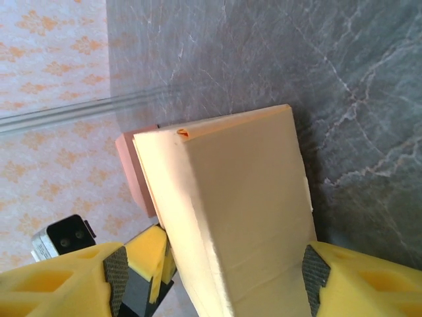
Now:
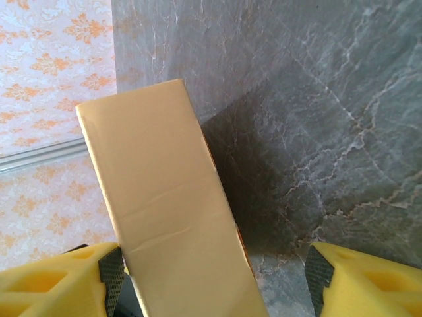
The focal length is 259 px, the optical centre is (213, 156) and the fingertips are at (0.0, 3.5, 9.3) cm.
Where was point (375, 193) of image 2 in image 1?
[362, 163]
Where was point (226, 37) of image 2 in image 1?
[227, 2]
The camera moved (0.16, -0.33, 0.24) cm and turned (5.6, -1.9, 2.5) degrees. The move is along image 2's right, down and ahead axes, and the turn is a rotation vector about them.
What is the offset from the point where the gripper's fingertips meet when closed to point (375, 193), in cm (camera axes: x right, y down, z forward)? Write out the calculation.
In image 1: (362, 163)
Lens distortion: small, but the parallax is too slight for a reliable depth
Depth ≈ 7.5 cm
Right of the camera = (x − centre x) × depth ÷ focal length = (375 − 213) × 7.5 ÷ 259 = 4.7 cm
Down from the camera = (y − centre y) × depth ÷ focal length = (193 − 156) × 7.5 ÷ 259 = 1.1 cm
Offset = (right, down, depth) − fingertips = (4.7, 1.1, 7.5) − (0.0, 3.5, 9.3) = (4.7, -2.4, -1.8) cm
Between the fingers? no
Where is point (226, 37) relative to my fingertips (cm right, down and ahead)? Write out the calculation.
In image 1: (227, 2)
Lens distortion: small
Without the rotation = (227, 2) rotated by (-5.6, 1.9, -2.5) degrees = (229, 34)
Shift in x = 229 − 226 = 3 px, too small to triangulate
Depth ≈ 12.1 cm
Right of the camera = (x − centre x) × depth ÷ focal length = (226 − 213) × 12.1 ÷ 259 = 0.6 cm
Down from the camera = (y − centre y) × depth ÷ focal length = (37 − 156) × 12.1 ÷ 259 = -5.6 cm
Offset = (right, down, depth) − fingertips = (0.6, -5.6, 12.1) − (0.0, 3.5, 9.3) = (0.6, -9.1, 2.8) cm
Between the fingers? no
